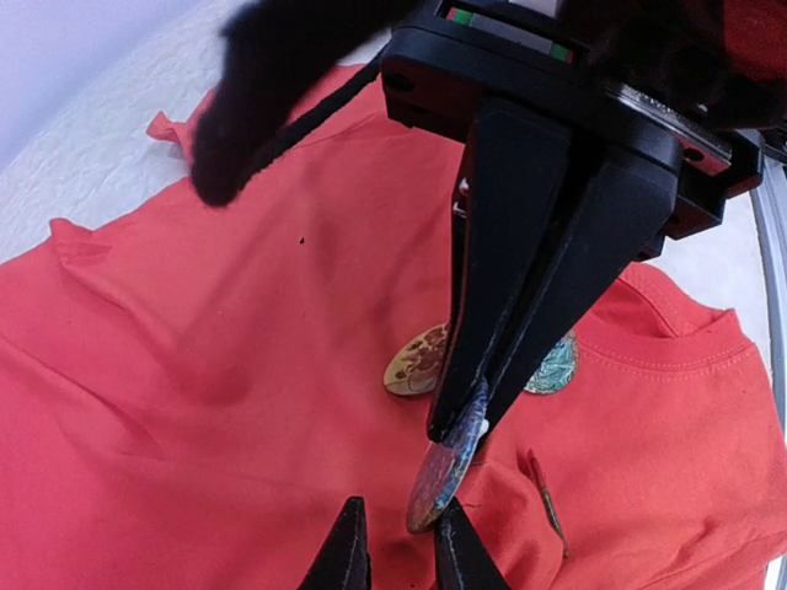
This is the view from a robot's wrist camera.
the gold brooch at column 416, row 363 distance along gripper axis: 9 centimeters
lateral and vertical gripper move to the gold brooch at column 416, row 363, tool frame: right 1 centimeter and down 2 centimeters
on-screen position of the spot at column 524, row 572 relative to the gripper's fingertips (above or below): below
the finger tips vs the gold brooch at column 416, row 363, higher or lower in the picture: lower
